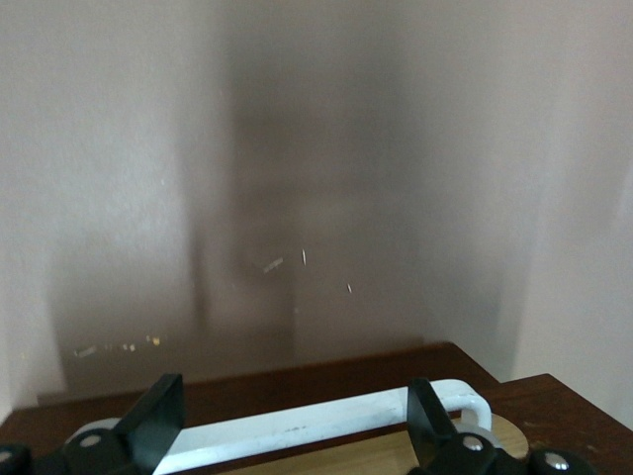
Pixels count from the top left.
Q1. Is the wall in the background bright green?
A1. No, it's a greyish off-white.

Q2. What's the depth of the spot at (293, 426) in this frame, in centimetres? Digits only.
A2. 16.0

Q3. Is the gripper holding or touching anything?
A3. A white bar runs right by the black fingers, but it isn't clear whether they are gripping it.

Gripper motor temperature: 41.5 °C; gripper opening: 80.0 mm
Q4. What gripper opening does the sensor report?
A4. 80.0 mm

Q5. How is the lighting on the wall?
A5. Uneven, with soft shadows and brighter patches.

